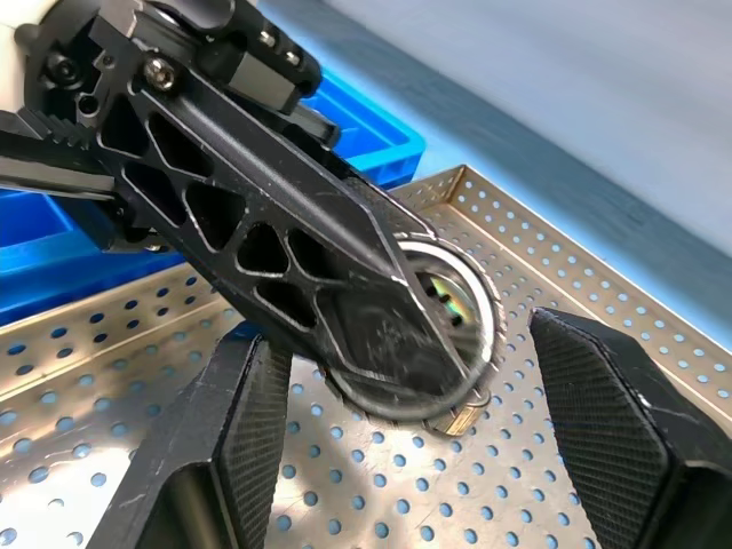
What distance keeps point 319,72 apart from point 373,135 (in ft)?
0.892

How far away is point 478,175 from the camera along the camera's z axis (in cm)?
37.5

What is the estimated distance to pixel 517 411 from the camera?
0.845 feet

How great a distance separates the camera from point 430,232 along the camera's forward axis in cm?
10.1

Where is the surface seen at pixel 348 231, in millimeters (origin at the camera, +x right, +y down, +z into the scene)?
(-2, -8, 77)

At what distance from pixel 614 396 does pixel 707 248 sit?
1.761 feet

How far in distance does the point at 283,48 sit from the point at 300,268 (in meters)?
0.057

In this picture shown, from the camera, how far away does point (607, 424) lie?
0.072 m

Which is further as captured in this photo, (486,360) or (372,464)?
(372,464)

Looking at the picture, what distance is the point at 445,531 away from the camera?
7.77 inches

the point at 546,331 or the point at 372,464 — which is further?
the point at 372,464

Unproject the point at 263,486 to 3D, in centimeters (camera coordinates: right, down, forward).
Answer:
(-1.6, 3.5, 7.6)

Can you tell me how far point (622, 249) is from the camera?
0.431m

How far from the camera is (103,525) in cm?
5.4

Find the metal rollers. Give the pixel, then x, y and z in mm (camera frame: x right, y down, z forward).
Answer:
(452, 315), at (18, 7, 90)

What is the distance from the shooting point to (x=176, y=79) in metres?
0.085

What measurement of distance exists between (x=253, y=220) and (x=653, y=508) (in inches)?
2.96

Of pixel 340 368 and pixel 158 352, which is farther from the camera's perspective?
pixel 158 352
